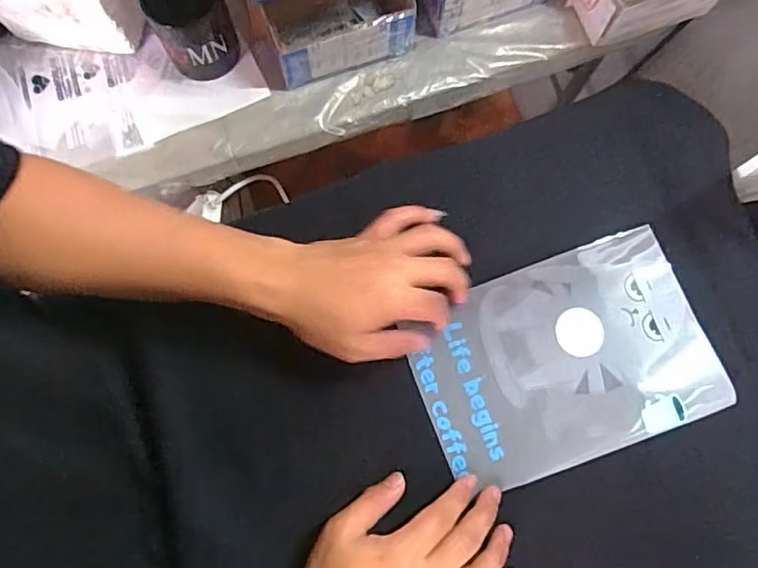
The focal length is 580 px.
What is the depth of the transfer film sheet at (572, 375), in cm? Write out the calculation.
Edges: (429, 414), (694, 313)
Real size ≈ 23.2 cm
Size in the image = √((694 - 429)² + (414 - 313)²) = 284 px
Depth = focal length × real size / size in the image = 580 × 23.2 / 284 = 47.4 cm
